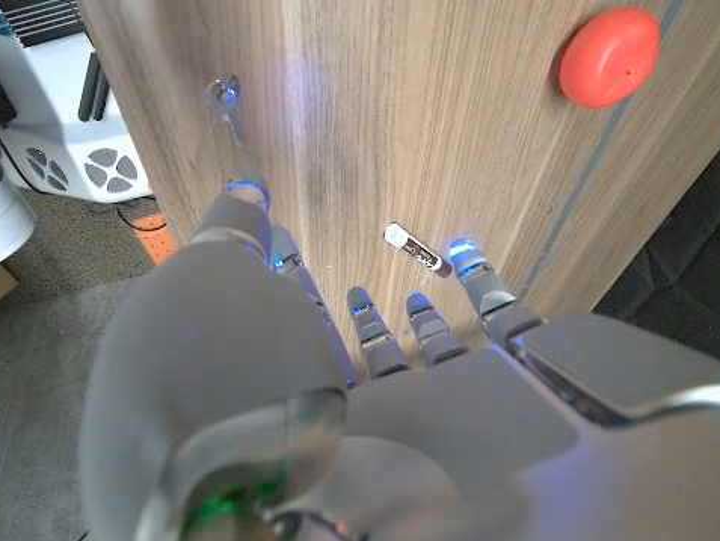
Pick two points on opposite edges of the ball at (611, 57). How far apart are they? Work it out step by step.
Actual size ≈ 6.3 cm
Edge pixels: (581, 27), (639, 85)
Apparent size = √((639 - 581)² + (85 - 27)²) = 82 px
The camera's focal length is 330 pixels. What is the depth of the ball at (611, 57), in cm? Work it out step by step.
Depth = focal length · actual size / apparent size = 330 · 6.3 / 82 = 25.4 cm
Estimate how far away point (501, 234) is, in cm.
42.9
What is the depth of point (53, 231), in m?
1.129
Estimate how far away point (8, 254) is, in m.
0.404
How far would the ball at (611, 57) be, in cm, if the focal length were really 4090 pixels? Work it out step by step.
Depth = focal length · actual size / apparent size = 4090 · 6.3 / 82 = 314.2 cm
